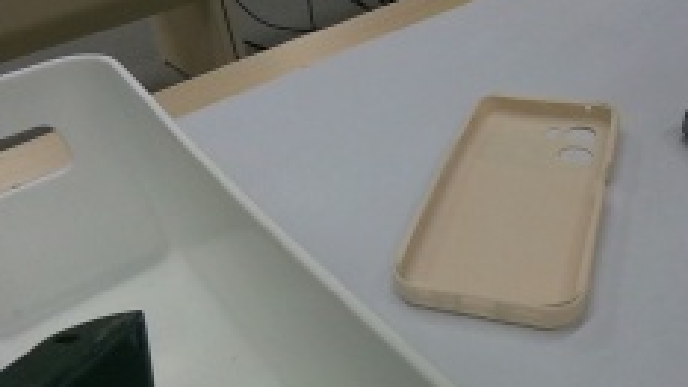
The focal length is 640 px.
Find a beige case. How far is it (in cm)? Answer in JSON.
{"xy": [497, 252], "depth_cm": 29.1}
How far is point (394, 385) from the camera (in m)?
0.141
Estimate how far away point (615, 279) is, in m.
0.275
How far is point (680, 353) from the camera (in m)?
0.243
